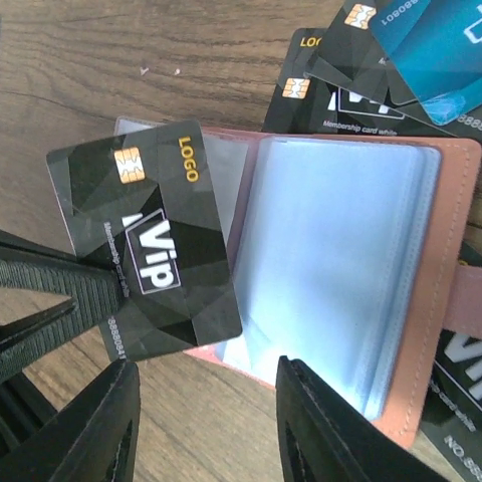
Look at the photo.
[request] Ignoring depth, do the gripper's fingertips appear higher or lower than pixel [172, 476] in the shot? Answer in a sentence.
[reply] In the shot, the gripper's fingertips appear higher than pixel [172, 476].
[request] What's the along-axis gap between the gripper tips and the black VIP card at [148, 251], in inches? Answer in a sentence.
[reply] Moving straight along its axis, the tool tip reaches the level of the black VIP card at [148, 251] after 2.1 inches.
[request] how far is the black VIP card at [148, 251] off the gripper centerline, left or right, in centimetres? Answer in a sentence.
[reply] The off-center distance of the black VIP card at [148, 251] from the gripper centerline is 2.1 centimetres left.
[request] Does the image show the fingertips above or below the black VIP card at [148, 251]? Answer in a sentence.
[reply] In the image, the fingertips are below the black VIP card at [148, 251].
